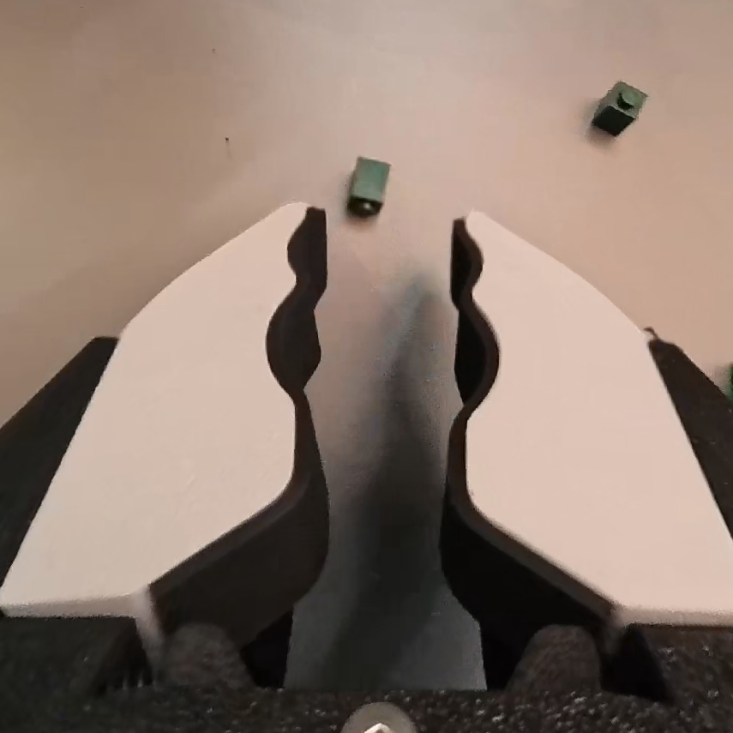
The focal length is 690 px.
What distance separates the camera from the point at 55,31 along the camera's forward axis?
153 mm

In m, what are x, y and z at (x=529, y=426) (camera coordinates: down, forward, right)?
(0.006, 0.082, 0.019)

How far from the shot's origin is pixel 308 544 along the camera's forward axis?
0.08 m

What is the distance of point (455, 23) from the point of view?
0.17 metres

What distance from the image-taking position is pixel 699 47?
0.572 feet

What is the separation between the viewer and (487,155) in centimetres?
16.3

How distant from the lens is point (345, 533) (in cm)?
15.0

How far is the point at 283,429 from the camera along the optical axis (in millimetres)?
81

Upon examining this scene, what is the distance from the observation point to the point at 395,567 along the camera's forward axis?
0.15m

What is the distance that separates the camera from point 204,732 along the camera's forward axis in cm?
5.5
